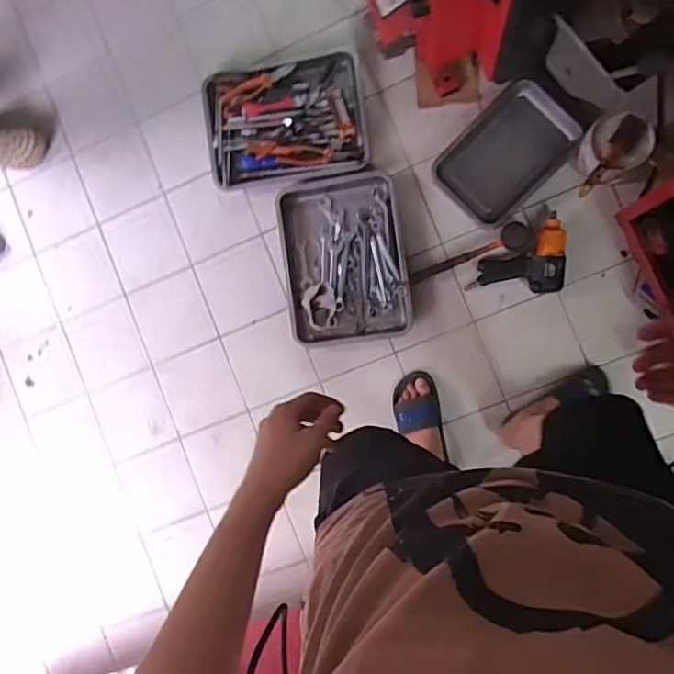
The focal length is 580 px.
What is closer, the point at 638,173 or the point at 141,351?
the point at 638,173

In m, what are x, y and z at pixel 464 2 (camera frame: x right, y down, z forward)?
(0.267, -0.703, 1.212)

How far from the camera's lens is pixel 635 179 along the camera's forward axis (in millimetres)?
1277

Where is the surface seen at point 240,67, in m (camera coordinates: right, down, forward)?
(-0.239, -0.666, 1.425)

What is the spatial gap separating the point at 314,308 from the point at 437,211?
37.0 cm

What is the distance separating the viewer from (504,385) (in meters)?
1.368

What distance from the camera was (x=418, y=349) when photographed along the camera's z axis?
4.611 ft

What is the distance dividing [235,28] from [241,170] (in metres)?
0.368

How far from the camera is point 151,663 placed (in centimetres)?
40.0

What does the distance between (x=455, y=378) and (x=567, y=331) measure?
27.4cm

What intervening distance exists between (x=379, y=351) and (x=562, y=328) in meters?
0.425

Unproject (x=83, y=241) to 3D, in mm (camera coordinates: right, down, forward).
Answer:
(-682, -258, 1551)

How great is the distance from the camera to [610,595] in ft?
1.074

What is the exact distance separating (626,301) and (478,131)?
0.511 metres

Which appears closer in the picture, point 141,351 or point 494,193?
point 494,193

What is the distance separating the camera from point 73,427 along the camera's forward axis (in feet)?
5.320

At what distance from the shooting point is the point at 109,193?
1.547 metres

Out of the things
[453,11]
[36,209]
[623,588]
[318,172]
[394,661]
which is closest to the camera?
[394,661]

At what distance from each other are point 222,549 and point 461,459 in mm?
1029

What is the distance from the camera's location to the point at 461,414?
139.8cm

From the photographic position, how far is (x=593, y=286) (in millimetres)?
1308

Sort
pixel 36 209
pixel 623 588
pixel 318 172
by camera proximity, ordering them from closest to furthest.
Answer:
1. pixel 623 588
2. pixel 318 172
3. pixel 36 209
